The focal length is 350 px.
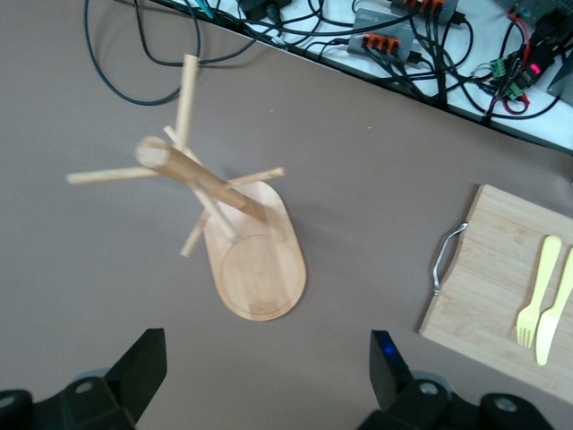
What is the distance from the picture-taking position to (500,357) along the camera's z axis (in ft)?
1.585

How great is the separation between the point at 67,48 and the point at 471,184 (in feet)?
2.284

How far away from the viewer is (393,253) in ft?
1.704

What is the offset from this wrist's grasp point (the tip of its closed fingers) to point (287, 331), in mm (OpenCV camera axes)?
(8, 106, 358)

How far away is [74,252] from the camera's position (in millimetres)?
557

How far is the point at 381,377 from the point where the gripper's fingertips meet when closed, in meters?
0.056

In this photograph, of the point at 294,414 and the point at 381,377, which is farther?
the point at 294,414

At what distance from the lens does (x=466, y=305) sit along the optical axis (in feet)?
1.610

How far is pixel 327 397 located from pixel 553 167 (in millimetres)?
478

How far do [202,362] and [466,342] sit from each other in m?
0.388

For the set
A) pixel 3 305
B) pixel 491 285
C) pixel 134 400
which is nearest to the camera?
pixel 134 400

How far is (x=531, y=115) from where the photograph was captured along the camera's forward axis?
528mm

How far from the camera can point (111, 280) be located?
0.549 metres

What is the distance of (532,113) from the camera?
1.737 feet

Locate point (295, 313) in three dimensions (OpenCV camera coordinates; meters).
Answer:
(0.009, 0.143, 0.523)

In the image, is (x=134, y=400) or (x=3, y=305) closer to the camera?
(x=134, y=400)

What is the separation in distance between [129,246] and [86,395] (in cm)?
49.2

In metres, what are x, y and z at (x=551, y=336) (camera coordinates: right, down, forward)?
(0.363, 0.162, 0.475)

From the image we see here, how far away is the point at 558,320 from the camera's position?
47.6 cm

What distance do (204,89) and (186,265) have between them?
286 mm

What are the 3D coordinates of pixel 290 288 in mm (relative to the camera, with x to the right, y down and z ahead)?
(2, 103, 517)

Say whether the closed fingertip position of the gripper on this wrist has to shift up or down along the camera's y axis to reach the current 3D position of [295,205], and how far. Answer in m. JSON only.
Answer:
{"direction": "up", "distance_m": 0.083}

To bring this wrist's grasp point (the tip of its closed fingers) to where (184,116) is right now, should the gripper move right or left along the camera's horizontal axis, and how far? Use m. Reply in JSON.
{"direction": "left", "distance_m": 0.076}

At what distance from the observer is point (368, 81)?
548 mm

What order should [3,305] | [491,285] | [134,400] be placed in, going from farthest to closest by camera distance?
[3,305], [491,285], [134,400]

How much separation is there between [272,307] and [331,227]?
0.492 ft

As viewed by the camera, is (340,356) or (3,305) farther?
(3,305)
